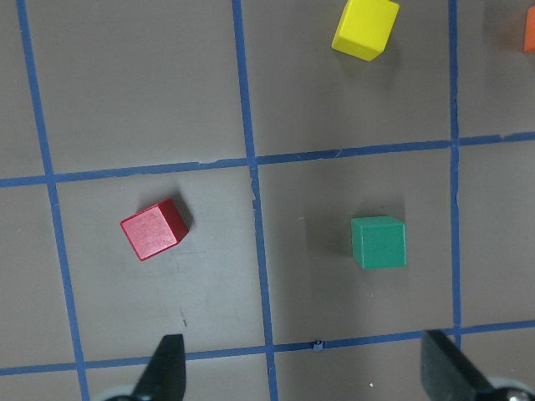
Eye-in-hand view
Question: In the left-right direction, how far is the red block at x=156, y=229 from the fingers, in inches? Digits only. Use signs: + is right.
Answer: -5.4

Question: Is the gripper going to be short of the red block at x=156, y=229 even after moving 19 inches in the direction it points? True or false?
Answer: False

